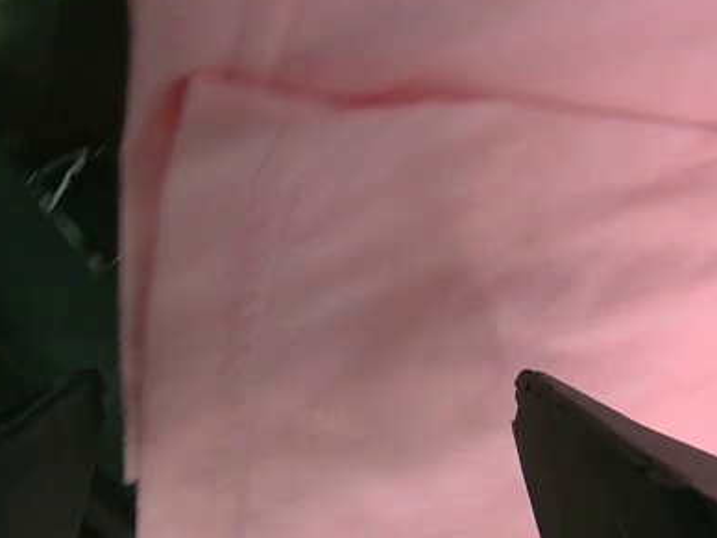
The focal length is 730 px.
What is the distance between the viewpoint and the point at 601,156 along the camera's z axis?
0.538ft

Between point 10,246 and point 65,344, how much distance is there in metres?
0.023

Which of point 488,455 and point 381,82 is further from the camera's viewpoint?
point 488,455

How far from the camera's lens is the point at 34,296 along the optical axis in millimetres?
134

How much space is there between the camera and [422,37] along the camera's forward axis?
0.142 metres

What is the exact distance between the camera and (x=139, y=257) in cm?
13.8

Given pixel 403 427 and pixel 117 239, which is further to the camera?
pixel 403 427

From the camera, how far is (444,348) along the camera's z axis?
16.6 centimetres

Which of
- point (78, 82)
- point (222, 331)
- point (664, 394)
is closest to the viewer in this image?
point (78, 82)

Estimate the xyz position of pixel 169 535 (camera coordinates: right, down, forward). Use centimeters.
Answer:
(-4.3, 6.1, 16.1)

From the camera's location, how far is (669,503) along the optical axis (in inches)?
3.42

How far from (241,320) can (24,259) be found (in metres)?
0.044

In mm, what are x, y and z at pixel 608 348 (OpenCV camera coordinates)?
(62, 20, 183)

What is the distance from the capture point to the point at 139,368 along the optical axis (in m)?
0.146

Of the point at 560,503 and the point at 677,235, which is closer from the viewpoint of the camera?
the point at 560,503

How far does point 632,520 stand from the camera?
0.097m

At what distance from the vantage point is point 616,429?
110 mm

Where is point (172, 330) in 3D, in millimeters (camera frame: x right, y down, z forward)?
(-38, 12, 145)

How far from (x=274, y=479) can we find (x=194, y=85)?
0.089m

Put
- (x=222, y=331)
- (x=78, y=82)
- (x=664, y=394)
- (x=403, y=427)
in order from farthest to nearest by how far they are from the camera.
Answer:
(x=664, y=394), (x=403, y=427), (x=222, y=331), (x=78, y=82)

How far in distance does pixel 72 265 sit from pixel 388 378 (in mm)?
73

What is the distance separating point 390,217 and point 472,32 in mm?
40

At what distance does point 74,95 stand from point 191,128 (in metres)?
0.021
